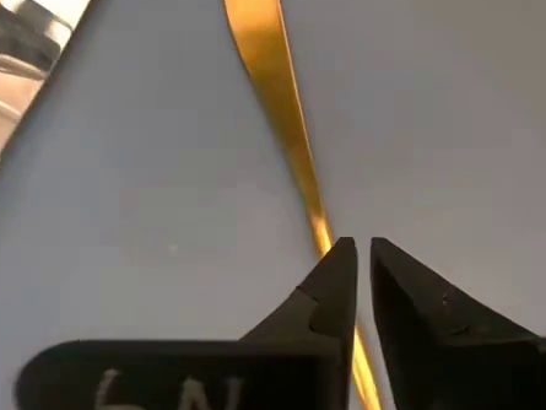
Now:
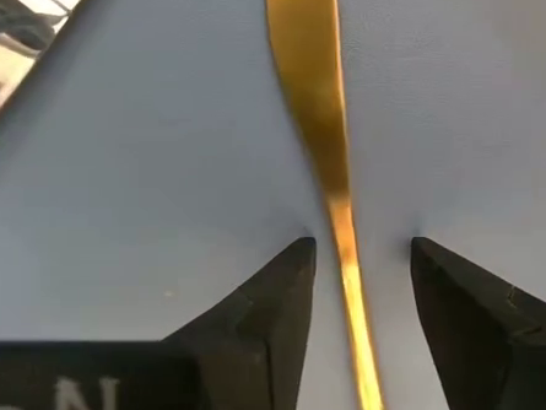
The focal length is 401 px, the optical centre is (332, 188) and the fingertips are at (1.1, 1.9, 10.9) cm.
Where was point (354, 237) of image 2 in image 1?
[318, 189]
